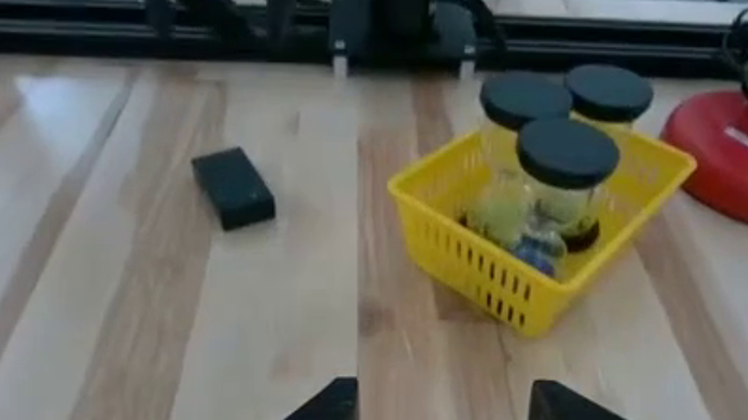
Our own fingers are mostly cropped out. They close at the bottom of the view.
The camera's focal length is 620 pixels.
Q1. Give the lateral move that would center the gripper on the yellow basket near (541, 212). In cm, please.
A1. 6.7 centimetres right

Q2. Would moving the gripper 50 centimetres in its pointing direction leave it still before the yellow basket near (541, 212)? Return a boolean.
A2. false

